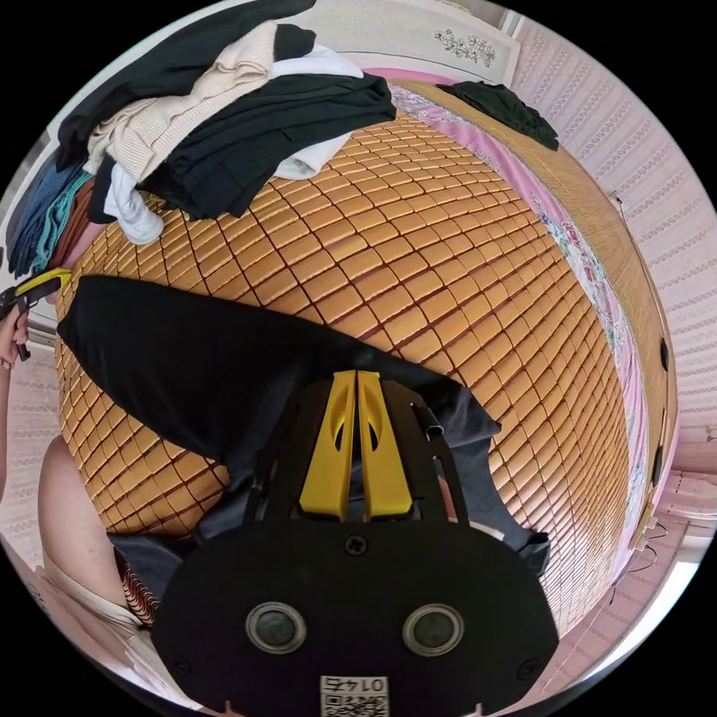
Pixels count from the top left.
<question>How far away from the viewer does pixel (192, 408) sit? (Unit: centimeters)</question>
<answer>14.1 cm</answer>
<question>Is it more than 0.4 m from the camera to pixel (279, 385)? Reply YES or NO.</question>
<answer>NO</answer>
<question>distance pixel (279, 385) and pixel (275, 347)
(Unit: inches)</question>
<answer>1.1 in</answer>
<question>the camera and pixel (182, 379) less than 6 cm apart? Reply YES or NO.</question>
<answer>NO</answer>
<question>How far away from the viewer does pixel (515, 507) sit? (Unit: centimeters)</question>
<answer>15.6 cm</answer>
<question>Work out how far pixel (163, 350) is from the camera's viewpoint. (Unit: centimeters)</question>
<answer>14.6 cm</answer>
